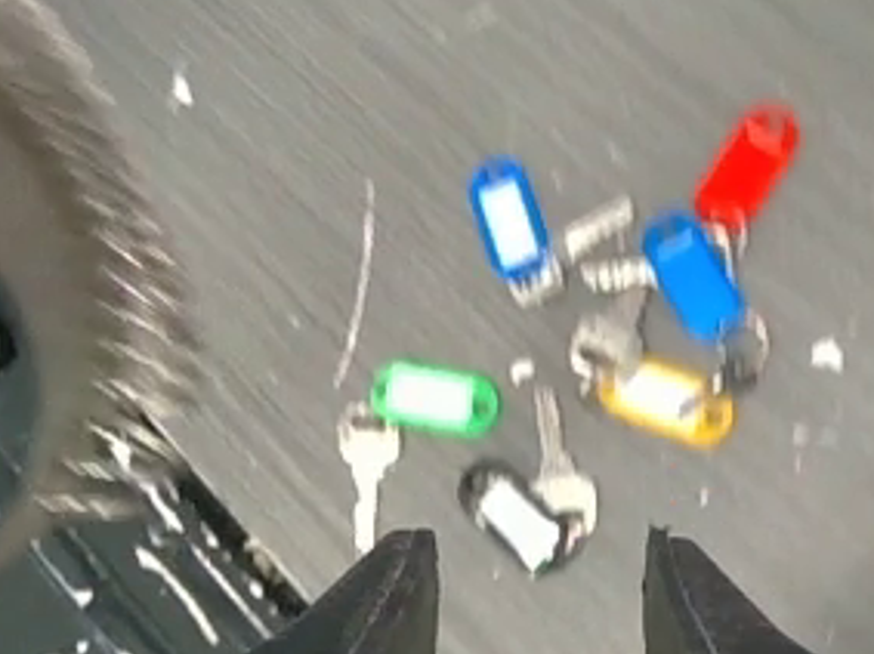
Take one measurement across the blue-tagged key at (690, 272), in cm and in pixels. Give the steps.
True span ≈ 4.6 cm
Endpoints: (657, 219), (728, 332)
Span in the image = √((728 - 657)² + (332 - 219)²) = 133 px
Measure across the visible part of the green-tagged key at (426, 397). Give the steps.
True span ≈ 4.5 cm
Endpoints: (375, 389), (497, 409)
Span in the image = √((497 - 375)² + (409 - 389)²) = 124 px
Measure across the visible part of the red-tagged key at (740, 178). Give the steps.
True span ≈ 4.8 cm
Endpoints: (711, 222), (787, 110)
Span in the image = √((787 - 711)² + (222 - 110)²) = 135 px
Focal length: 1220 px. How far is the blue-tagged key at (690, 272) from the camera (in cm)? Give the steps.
Distance from the camera = focal length · true span / span in the image = 1220 · 4.6 / 133 = 42.2 cm
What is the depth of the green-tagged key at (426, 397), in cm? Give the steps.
Distance from the camera = focal length · true span / span in the image = 1220 · 4.5 / 124 = 44.3 cm
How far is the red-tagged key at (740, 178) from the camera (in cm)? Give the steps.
Distance from the camera = focal length · true span / span in the image = 1220 · 4.8 / 135 = 43.4 cm
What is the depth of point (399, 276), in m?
0.45
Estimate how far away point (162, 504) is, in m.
0.46
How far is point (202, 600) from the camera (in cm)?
45.1
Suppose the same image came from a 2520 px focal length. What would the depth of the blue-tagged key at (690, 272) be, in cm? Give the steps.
Distance from the camera = focal length · true span / span in the image = 2520 · 4.6 / 133 = 87.2 cm
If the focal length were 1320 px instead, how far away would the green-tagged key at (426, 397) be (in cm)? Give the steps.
Distance from the camera = focal length · true span / span in the image = 1320 · 4.5 / 124 = 47.9 cm
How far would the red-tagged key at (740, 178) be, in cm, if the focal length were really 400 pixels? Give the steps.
Distance from the camera = focal length · true span / span in the image = 400 · 4.8 / 135 = 14.2 cm
